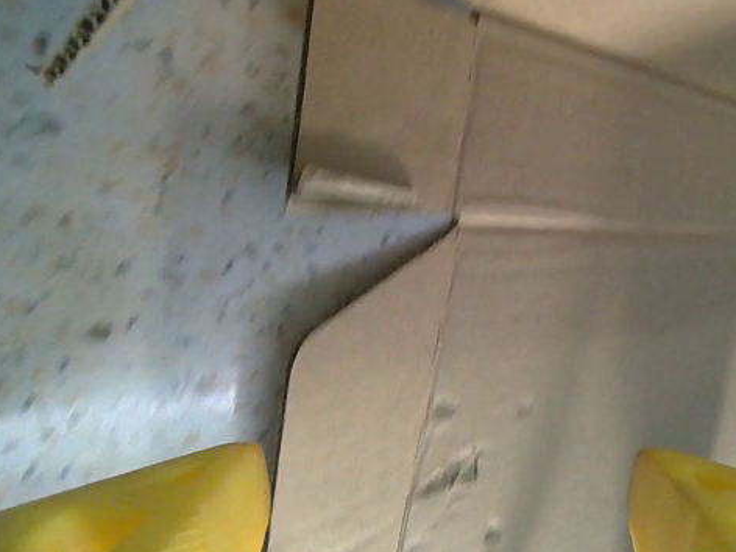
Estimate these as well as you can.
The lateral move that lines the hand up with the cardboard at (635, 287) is 2.6 inches to the right.
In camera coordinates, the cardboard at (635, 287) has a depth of 8.6 inches.
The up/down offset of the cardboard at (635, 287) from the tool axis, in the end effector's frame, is 1.4 inches down.
